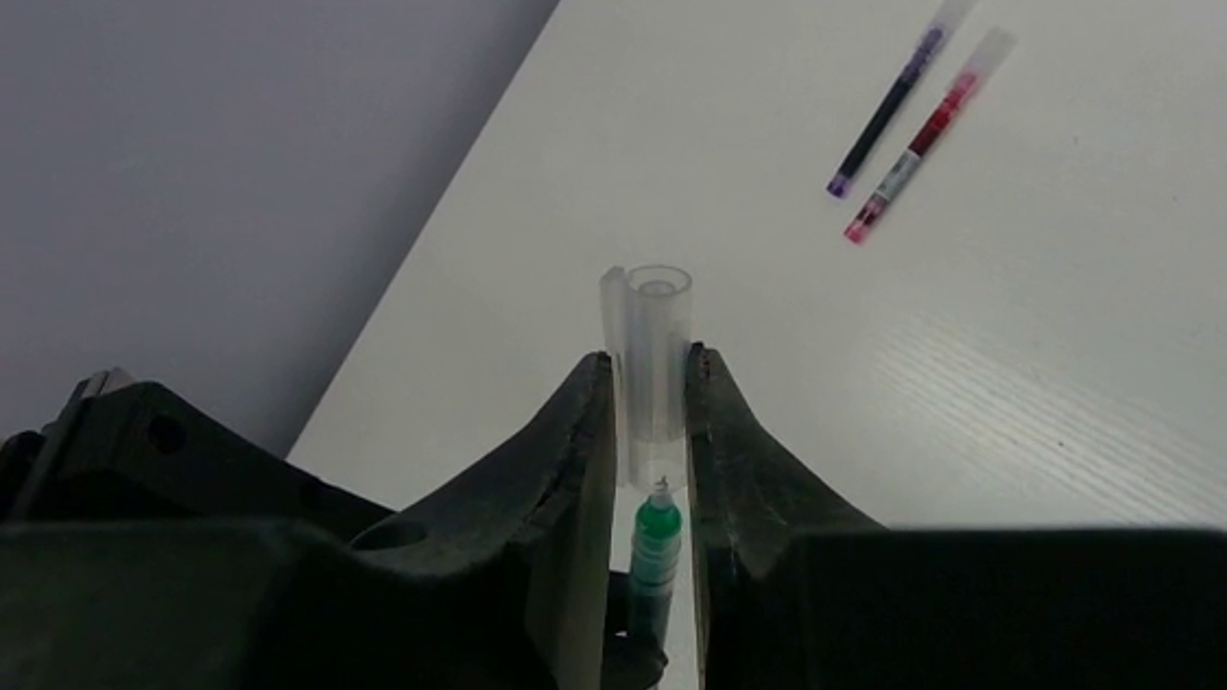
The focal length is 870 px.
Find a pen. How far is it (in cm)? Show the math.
Location: (998, 42)
Endpoints: (848, 236), (1004, 34)
Apparent size = √((1004 − 848)² + (236 − 34)²) = 255 px
Physical size ≈ 13.9 cm
Distance = focal length × physical size / apparent size = 870 × 13.9 / 255 = 47.4 cm
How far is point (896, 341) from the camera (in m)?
0.441
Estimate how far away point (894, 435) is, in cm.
42.3
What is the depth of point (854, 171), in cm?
49.3
